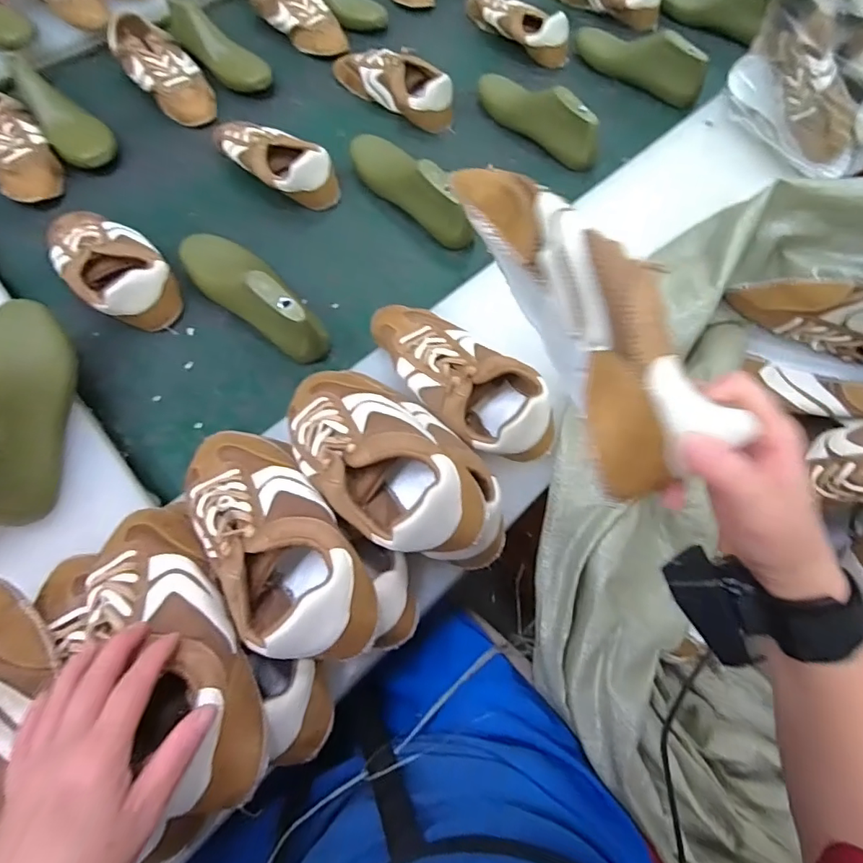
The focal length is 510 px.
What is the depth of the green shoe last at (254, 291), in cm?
61.9
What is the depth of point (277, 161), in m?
0.720
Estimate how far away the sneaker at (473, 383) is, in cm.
52.4
